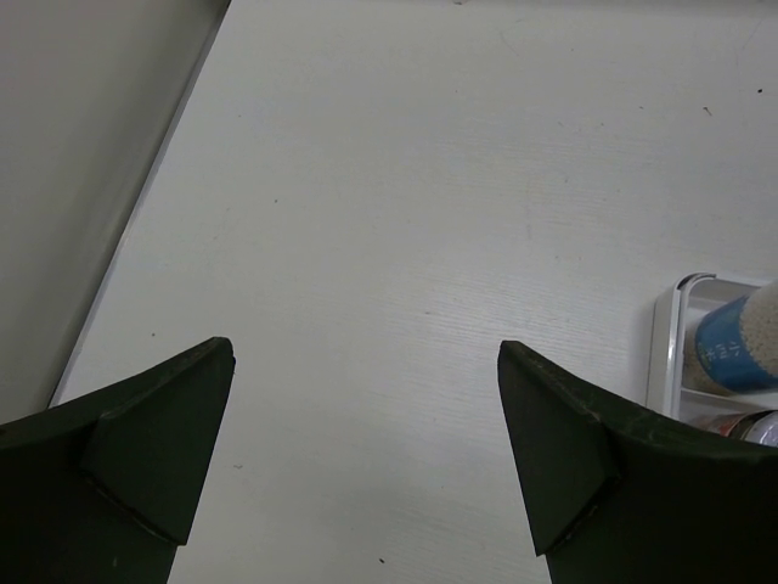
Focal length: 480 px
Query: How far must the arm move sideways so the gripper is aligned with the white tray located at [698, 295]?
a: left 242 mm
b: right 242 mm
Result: b
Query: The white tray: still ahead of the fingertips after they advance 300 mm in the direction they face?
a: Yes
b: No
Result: b
